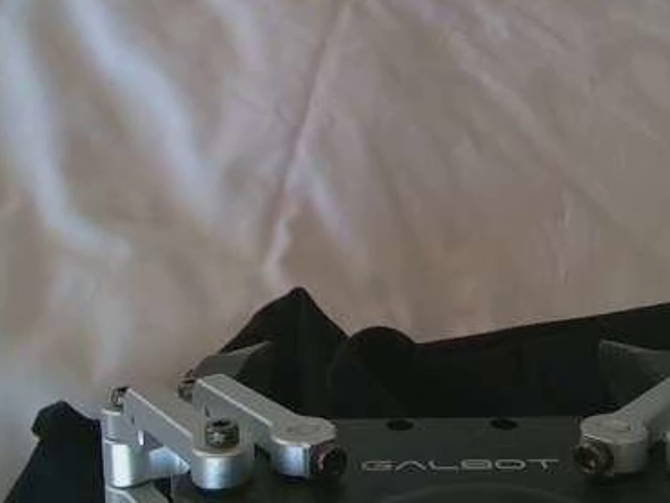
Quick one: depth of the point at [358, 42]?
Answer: ~0.499 metres
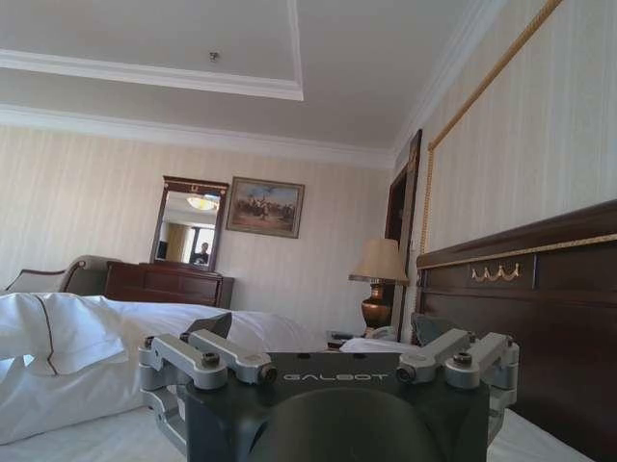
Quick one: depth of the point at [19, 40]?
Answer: ~3.139 metres
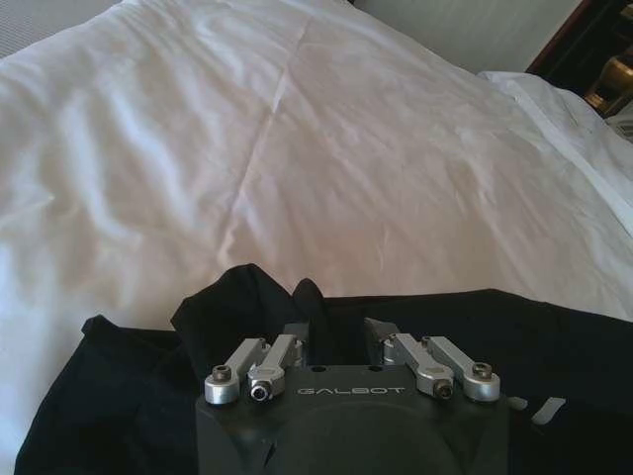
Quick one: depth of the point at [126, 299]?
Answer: ~0.279 metres
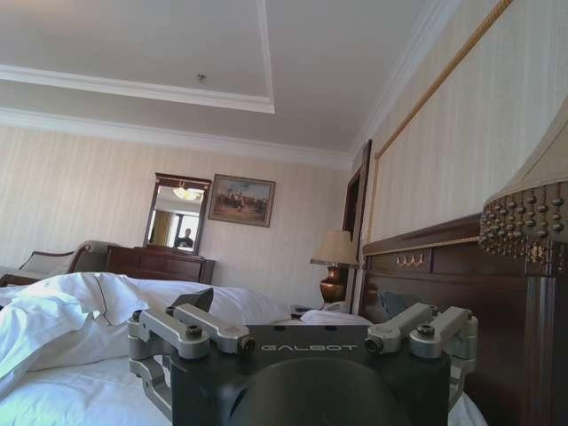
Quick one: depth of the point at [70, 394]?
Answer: ~0.819 metres
